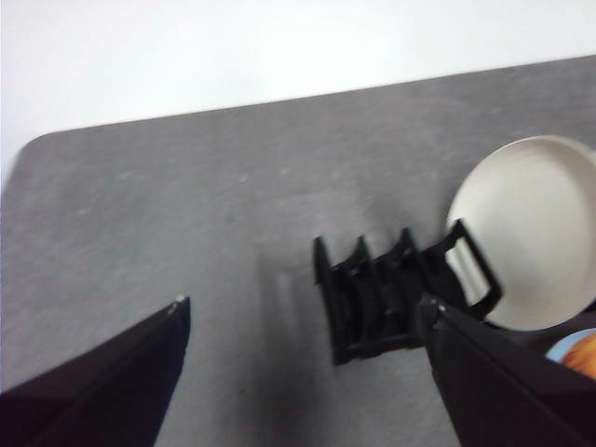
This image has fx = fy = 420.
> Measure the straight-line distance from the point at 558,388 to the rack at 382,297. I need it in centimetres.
41.6 cm
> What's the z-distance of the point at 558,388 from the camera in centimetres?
7.7 cm
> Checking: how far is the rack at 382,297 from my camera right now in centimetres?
48.8 cm
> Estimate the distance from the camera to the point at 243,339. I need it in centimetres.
49.2 cm
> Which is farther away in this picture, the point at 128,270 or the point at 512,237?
the point at 128,270
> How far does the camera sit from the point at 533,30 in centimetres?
82.7 cm
